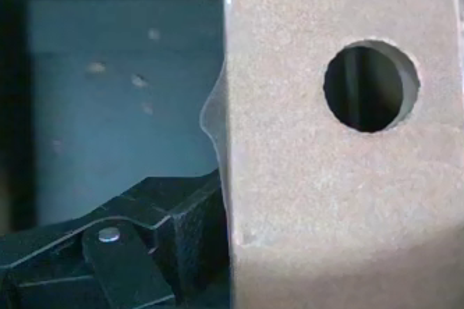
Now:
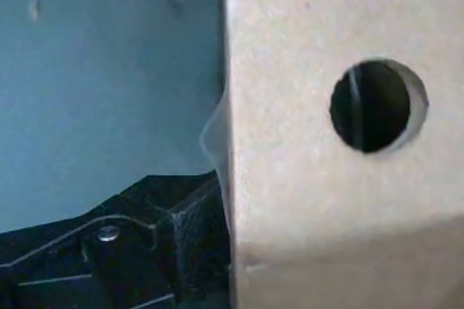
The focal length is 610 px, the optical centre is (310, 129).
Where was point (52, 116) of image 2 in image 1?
[153, 170]
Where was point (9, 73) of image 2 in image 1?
[131, 145]
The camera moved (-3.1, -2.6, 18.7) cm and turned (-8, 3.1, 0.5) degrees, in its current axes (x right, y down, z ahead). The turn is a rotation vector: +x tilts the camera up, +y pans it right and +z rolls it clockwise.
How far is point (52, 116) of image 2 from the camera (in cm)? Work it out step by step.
Same point in image 1: (153, 170)
Lens distortion: small
With the camera's turn undone = (153, 170) rotated by (8, -3.1, -0.5) degrees = (117, 86)
Shift in x = 117 - 52 = 65 px
Pixels from centre = 117 - 310 = -193 px
Depth = (focal length · move right - pixels from centre · move ahead) / shift = (610 · (-3.1) - (-193) · 18.7) / 65 = (-1891 - (-3609.1)) / 65 = 1718.1 / 65 = 26.4 cm
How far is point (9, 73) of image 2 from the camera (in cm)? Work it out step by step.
Same point in image 1: (131, 145)
Lens distortion: small
With the camera's turn undone = (131, 145) rotated by (8, -3.1, -0.5) degrees = (93, 61)
Shift in x = 93 - 9 = 84 px
Pixels from centre = 93 - 310 = -217 px
Depth = (focal length · move right - pixels from centre · move ahead) / shift = (610 · (-3.1) - (-217) · 18.7) / 84 = (-1891 - (-4057.9)) / 84 = 2166.9 / 84 = 25.8 cm
